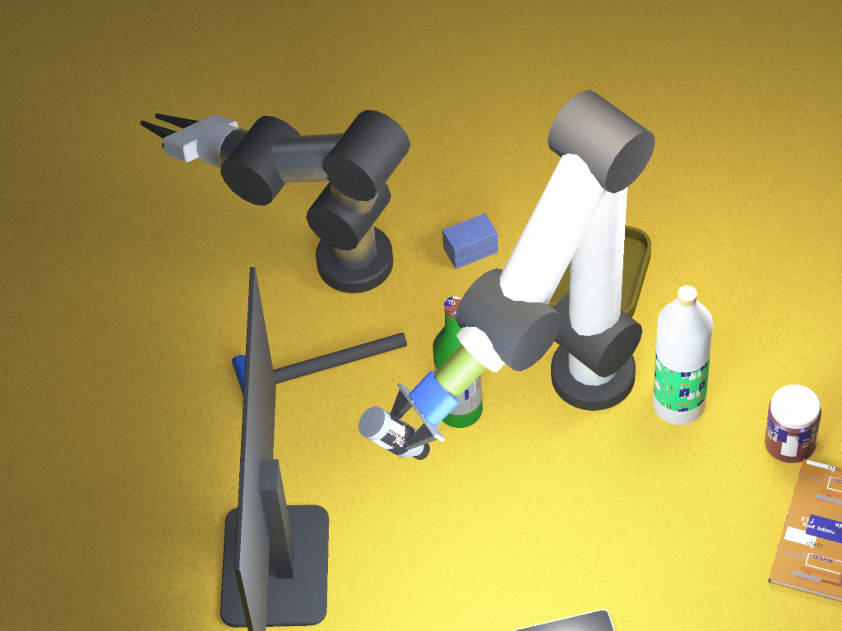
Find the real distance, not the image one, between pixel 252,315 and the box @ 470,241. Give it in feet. Around 2.2 feet
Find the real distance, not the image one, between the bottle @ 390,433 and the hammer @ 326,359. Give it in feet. Around 1.6 feet
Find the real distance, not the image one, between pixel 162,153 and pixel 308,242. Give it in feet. Around 1.2 feet
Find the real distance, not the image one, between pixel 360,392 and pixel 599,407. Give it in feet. Around 1.3 feet
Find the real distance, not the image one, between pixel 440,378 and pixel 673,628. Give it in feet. Around 1.9 feet
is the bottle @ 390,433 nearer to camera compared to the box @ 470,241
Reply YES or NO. YES
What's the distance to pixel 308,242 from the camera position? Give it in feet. Around 13.8 feet
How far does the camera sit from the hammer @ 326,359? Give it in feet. Around 13.2 feet
